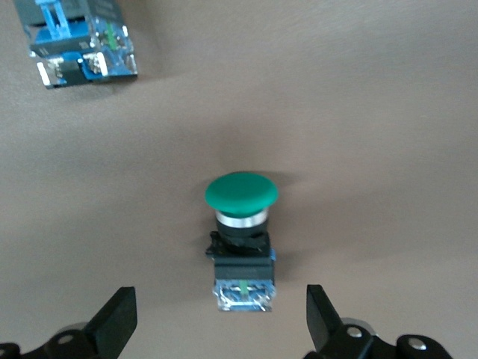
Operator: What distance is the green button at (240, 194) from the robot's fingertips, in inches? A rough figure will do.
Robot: Roughly 2in.
